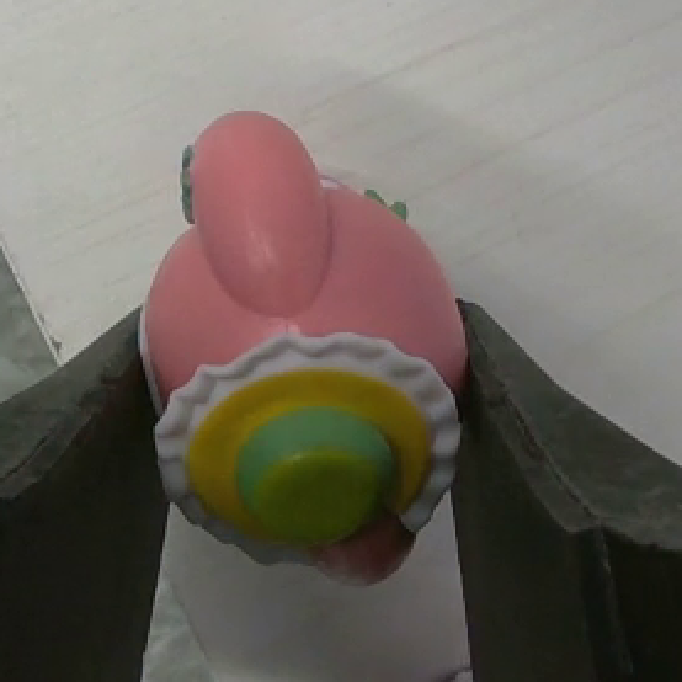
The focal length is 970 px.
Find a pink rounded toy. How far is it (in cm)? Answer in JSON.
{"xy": [304, 331], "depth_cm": 10.6}
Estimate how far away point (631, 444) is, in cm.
8.9
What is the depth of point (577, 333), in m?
0.17
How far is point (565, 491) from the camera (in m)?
0.08
